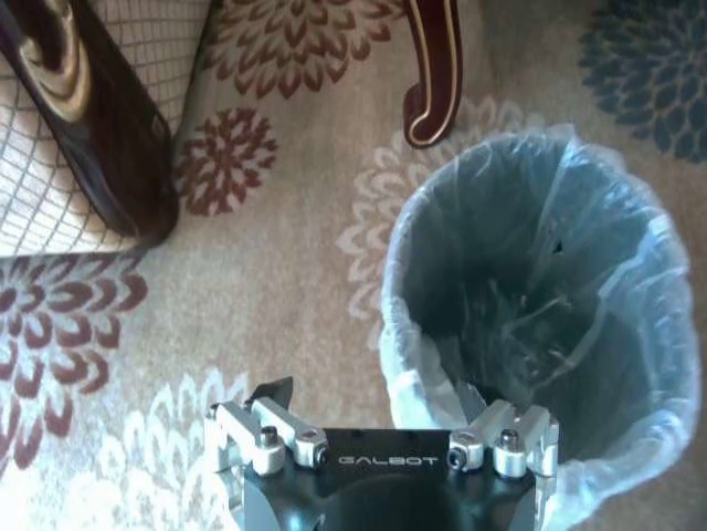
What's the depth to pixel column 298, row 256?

About 62.8 cm.

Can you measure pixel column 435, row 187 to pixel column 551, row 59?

They're about 55.1 cm apart.

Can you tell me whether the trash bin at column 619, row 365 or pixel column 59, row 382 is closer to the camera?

The trash bin at column 619, row 365.

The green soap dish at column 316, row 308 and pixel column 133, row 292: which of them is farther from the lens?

I can't find the green soap dish in this picture.

